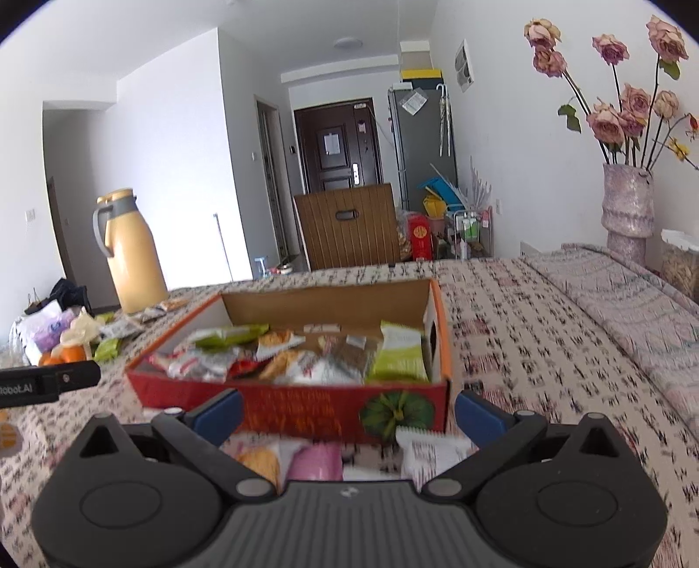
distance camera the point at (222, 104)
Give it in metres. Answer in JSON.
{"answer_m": 2.29}
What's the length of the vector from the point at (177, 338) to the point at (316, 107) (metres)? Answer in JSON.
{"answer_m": 4.91}
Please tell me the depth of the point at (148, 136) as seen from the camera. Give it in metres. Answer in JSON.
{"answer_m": 2.41}
